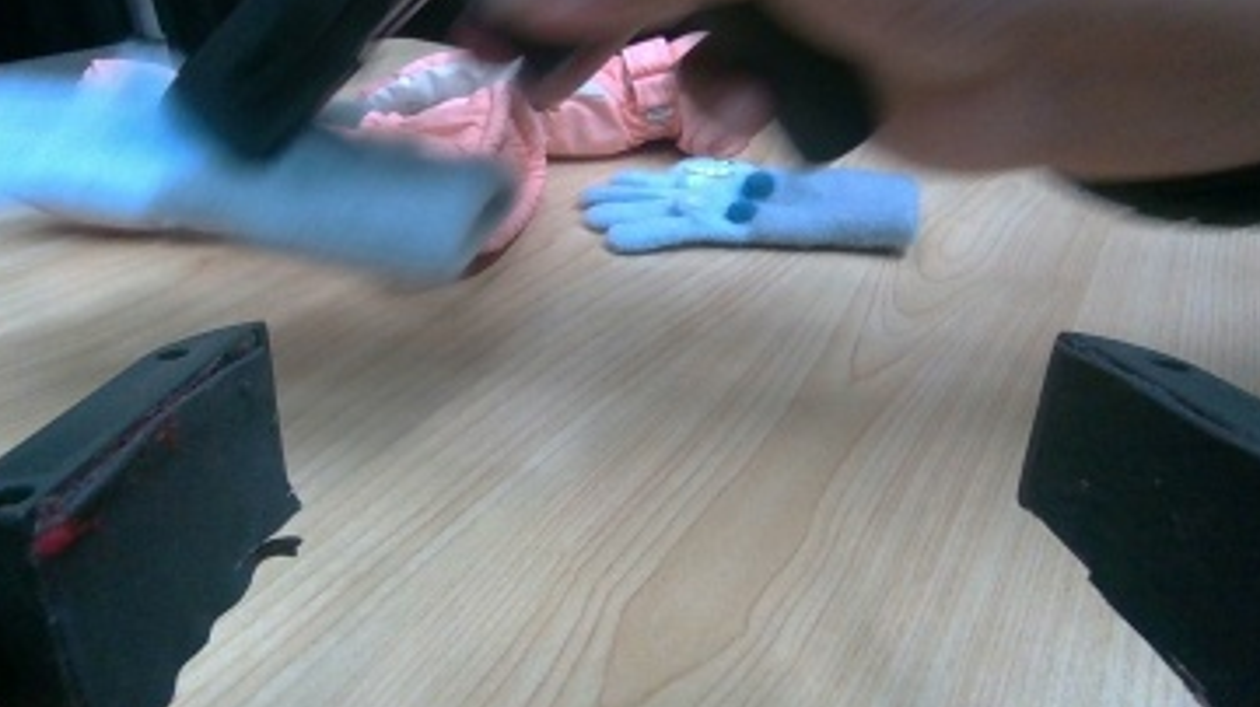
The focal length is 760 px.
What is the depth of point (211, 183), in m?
0.17
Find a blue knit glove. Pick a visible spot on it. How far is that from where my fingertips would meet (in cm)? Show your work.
Where the fingertips would meet: at (645, 380), depth ~ 11.4 cm
Blue knit glove: at (719, 201), depth ~ 30.5 cm
Forward = object depth - fingertip depth = 30.5 - 11.4 = 19.1 cm
Right of the fingertips ~ 4.6 cm
Down from the fingertips ~ -5.9 cm
Total distance = sqrt(forward**2 + right**2 + down**2) = sqrt(19.1**2 + 4.6**2 + (-5.9)**2) = 20.5 cm
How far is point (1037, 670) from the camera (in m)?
0.14
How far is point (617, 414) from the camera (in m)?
0.21
